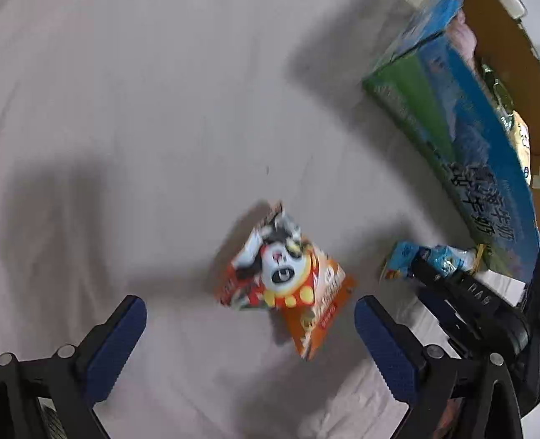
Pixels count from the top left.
**Estimate the camera's range to the point at [171, 148]. [cm] Leave out the unit.**
16.1

**How far away from the viewer does the orange packet at pixel [284, 277] sit (cm)? Leave out the unit.**
16.5

**Which one is closer to the lens, the point at [231, 392] or the point at [70, 202], in this image?**
point at [70, 202]

**need distance the point at [348, 257] to the orange packet at pixel [284, 277]
[cm] Leave out the unit.**
6.7

**between the point at [90, 37] and the point at [424, 118] which is further from camera**
point at [424, 118]

**Using depth, how far is the point at [231, 392] from the point at [70, 202] (cm)? Leave out the unit.**
20.5

**Give me the depth of the point at [348, 257]. [cm] Leave out the unit.**
20.2

